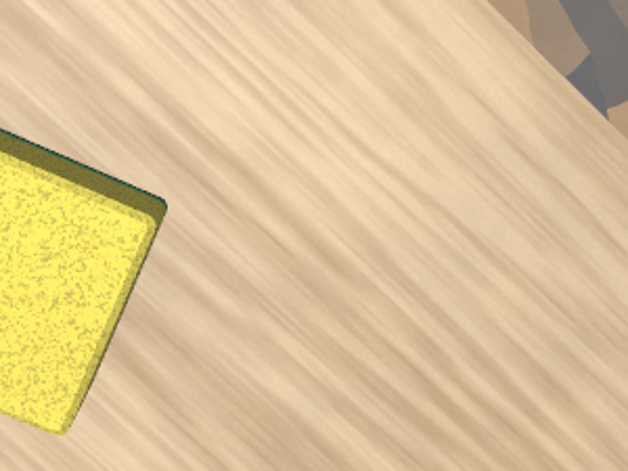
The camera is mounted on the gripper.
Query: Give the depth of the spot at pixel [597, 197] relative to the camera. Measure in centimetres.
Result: About 28.4 centimetres from the camera.
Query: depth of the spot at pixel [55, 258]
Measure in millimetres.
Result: Close to 239 millimetres.
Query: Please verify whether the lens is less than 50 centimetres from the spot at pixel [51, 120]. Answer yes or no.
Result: yes
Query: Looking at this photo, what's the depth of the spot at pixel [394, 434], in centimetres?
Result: About 29.2 centimetres from the camera.
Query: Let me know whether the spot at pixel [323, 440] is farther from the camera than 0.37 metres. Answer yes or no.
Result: no
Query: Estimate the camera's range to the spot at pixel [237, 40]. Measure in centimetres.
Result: 27.0 centimetres, roughly.
